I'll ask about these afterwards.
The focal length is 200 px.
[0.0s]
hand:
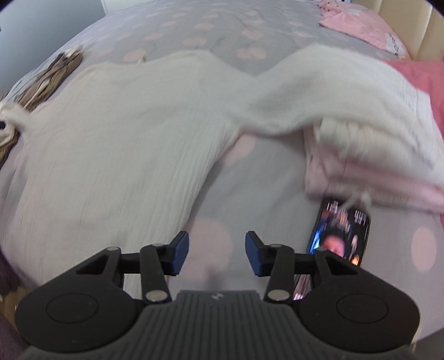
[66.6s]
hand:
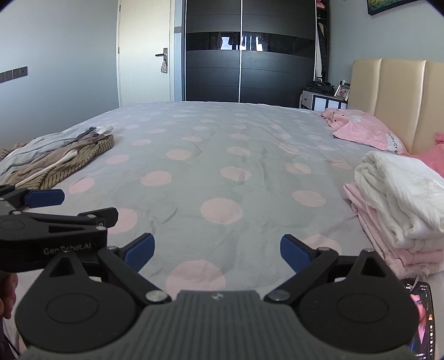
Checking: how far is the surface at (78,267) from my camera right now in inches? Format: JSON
{"answer_in": 2.5}
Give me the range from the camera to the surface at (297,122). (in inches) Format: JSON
{"answer_in": 41.4}
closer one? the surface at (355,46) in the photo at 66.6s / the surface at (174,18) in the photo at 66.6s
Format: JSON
{"answer": "surface at (355,46) in the photo at 66.6s"}
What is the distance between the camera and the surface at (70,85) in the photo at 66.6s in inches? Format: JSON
{"answer_in": 62.4}
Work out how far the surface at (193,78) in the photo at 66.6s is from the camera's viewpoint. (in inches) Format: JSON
{"answer_in": 92.4}
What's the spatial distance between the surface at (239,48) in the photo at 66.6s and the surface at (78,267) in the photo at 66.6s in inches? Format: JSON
{"answer_in": 103.6}
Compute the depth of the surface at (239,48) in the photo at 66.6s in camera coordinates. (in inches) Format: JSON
{"answer_in": 81.4}
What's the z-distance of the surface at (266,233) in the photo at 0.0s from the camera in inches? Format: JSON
{"answer_in": 9.0}
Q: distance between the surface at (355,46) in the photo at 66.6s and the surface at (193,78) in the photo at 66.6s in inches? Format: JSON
{"answer_in": 75.0}
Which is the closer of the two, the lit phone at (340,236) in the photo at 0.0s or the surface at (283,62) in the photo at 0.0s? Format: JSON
{"answer": "lit phone at (340,236) in the photo at 0.0s"}
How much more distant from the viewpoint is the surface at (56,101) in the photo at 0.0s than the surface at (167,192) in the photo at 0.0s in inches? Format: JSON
{"answer_in": 5.7}
